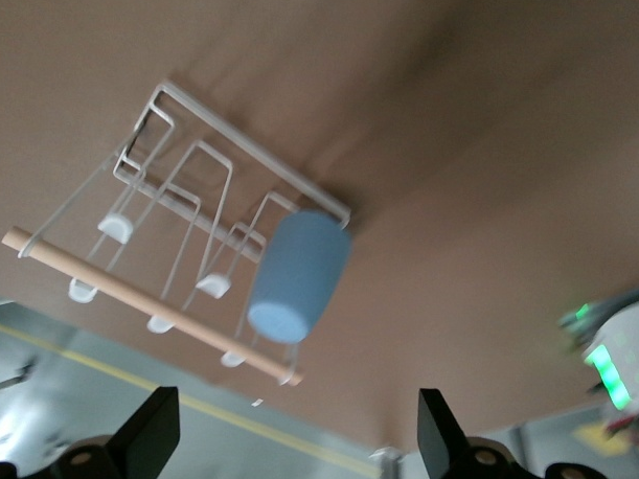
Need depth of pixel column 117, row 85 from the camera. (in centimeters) 36.5 centimetres
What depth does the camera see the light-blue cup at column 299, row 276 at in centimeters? 33.8 centimetres
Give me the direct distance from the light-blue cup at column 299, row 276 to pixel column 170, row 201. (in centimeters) 20.6 centimetres
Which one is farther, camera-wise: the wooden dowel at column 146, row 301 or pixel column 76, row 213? Pixel column 76, row 213
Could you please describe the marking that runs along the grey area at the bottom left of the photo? It is a straight yellow stripe.
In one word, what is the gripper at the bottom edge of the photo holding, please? Nothing
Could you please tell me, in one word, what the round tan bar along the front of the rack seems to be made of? Wood
